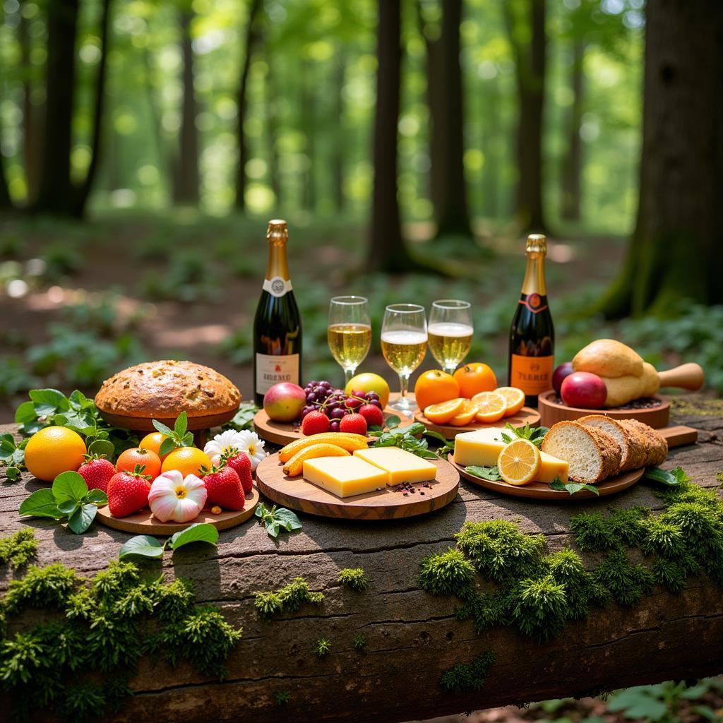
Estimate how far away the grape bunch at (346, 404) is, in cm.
292.4
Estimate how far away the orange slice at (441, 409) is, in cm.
293.8
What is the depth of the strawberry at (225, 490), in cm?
228.1
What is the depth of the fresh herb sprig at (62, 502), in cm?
225.4
